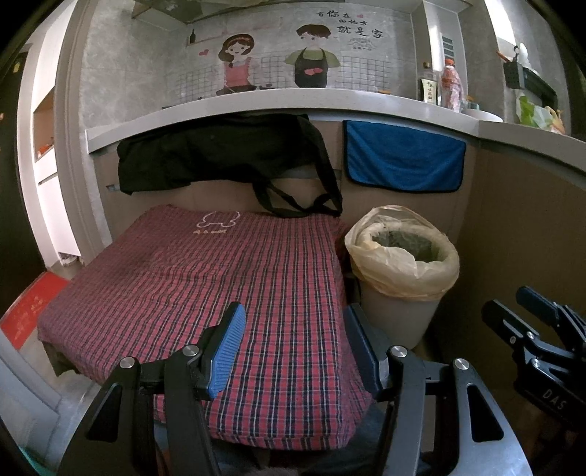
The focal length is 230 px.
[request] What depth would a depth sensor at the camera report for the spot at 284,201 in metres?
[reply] approx. 0.601 m
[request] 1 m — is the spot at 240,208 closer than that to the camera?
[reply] yes
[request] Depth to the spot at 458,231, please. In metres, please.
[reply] approx. 0.579 m
